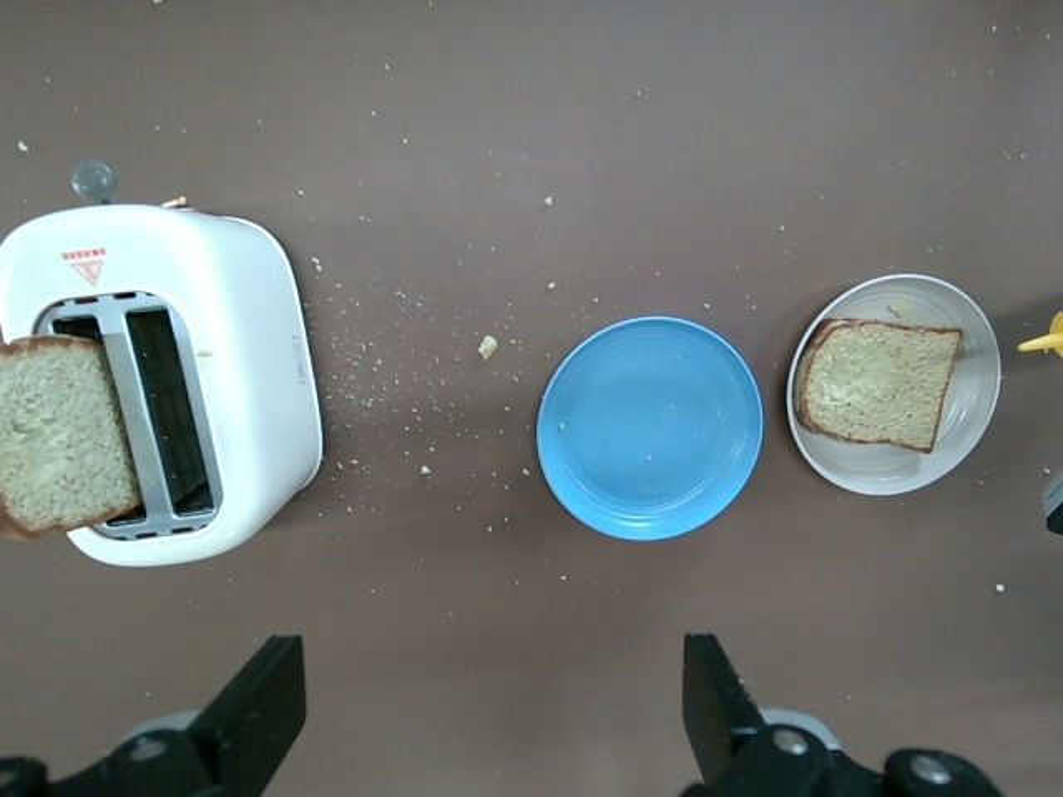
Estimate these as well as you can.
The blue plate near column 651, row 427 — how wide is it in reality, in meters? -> 0.198
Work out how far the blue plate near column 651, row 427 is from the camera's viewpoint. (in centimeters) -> 57.3
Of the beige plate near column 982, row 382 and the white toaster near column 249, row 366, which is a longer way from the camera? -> beige plate
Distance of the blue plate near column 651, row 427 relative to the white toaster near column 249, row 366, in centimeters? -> 33.2
